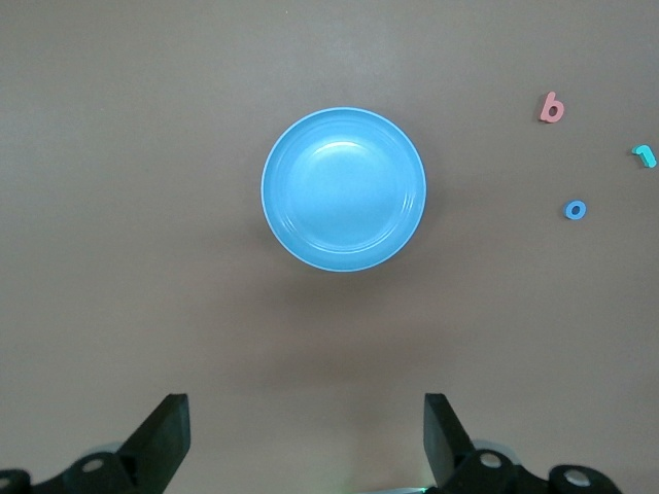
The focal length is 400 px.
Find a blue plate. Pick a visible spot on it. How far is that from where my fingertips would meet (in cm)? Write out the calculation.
Where the fingertips would meet: pixel (307, 402), depth: about 16.4 cm
Blue plate: pixel (344, 180), depth: about 49.3 cm
Forward = object depth - fingertip depth = 49.3 - 16.4 = 32.9 cm
Right of the fingertips: about 2.5 cm
Down from the fingertips: about -15.0 cm
Total distance = sqrt(forward^2 + right^2 + down^2) = sqrt(32.9^2 + 2.5^2 + (-15.0)^2) = 36.2 cm
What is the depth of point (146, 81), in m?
0.464
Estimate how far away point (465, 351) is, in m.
0.562
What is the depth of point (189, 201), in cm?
50.5
